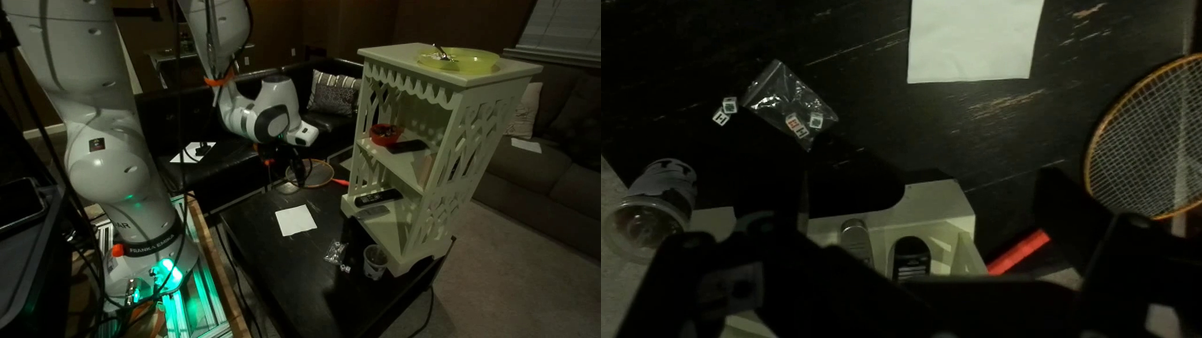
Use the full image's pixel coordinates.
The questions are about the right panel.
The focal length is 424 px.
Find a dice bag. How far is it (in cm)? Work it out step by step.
Location: (789, 102)
Opposite edges: (756, 78), (817, 135)
Apparent span = sqrt((817 - 756)^2 + (135 - 78)^2) = 83 px
True span: about 11.2 cm
Depth = focal length * true span / apparent span = 424 * 11.2 / 83 = 57.2 cm
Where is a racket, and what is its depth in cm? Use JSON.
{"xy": [1153, 141], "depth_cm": 61.5}
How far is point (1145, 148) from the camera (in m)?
0.619
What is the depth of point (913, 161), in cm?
61.8
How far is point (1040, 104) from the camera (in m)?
0.583
